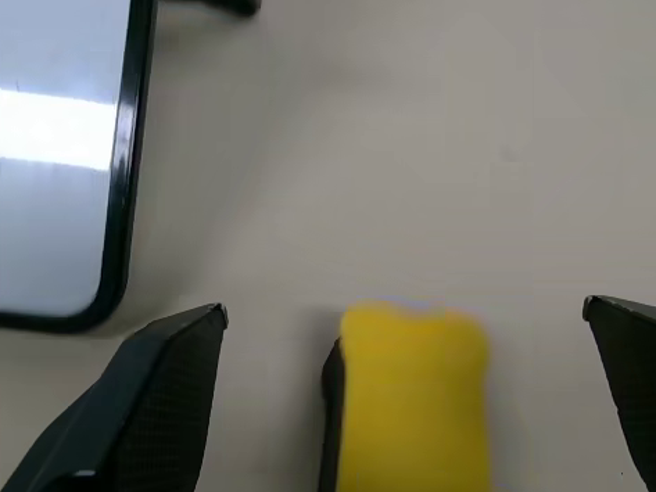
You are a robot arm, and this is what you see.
Tell me if the spot at x=79, y=154 is beyond 0.3 m from the camera. Reply YES or NO.
NO

What is the distance between the camera and the spot at x=179, y=377?
0.078 m

please estimate depth for the spot at x=131, y=419
0.063 m

What distance separates the spot at x=58, y=106 from the camera?
0.135 m

farther from camera: the spot at x=25, y=248 or the spot at x=158, y=380?
the spot at x=25, y=248

How long would a straight line from the spot at x=25, y=248 to the spot at x=79, y=154 be?
0.026 m

